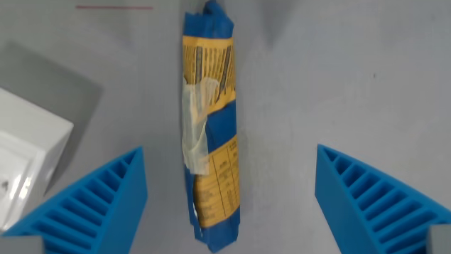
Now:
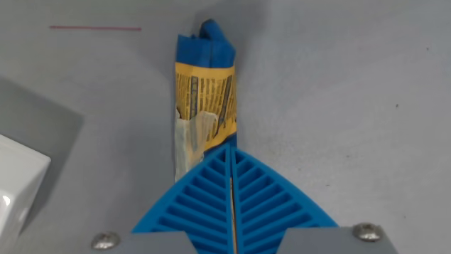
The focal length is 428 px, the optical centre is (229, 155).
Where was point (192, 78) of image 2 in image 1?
[197, 48]
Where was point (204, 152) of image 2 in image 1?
[208, 115]
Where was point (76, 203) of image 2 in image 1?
[95, 166]
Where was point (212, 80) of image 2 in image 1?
[214, 49]
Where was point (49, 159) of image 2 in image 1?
[72, 124]
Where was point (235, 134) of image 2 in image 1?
[234, 101]
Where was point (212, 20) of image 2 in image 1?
[213, 0]
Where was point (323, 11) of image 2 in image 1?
out of view
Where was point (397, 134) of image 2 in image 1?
[377, 101]
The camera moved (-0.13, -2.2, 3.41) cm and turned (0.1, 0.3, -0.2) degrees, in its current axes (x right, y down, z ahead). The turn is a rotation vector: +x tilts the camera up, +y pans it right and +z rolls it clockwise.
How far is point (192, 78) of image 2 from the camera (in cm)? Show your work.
Same point in image 1: (197, 48)
Lens distortion: small
Without the rotation = (197, 48) rotated by (-0.1, -0.3, 0.2) degrees = (195, 49)
Disparity in y = 49 - 78 = -29 px
Pixels from centre = 49 - 155 = -106 px
Depth = (focal length × move down - pixels from centre × move ahead) / disparity = (428 × (-2.2) - (-106) × 3.41) / (-29) = (-941.6 - (-361.46)) / (-29) = -580.14 / (-29) = 20.0 cm
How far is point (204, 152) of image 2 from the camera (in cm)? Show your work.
Same point in image 1: (208, 115)
Lens distortion: small
Without the rotation = (208, 115) rotated by (-0.1, -0.3, 0.2) degrees = (206, 116)
Disparity in y = 116 - 152 = -36 px
Pixels from centre = 116 - 155 = -39 px
Depth = (focal length × move down - pixels from centre × move ahead) / disparity = (428 × (-2.2) - (-39) × 3.41) / (-36) = (-941.6 - (-132.99)) / (-36) = -808.61 / (-36) = 22.5 cm
